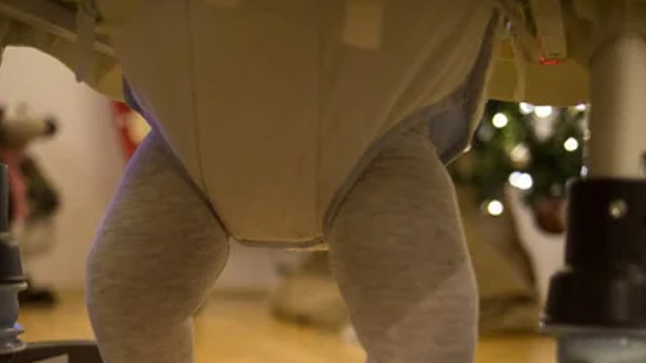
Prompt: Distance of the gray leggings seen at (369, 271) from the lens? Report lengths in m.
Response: 0.896

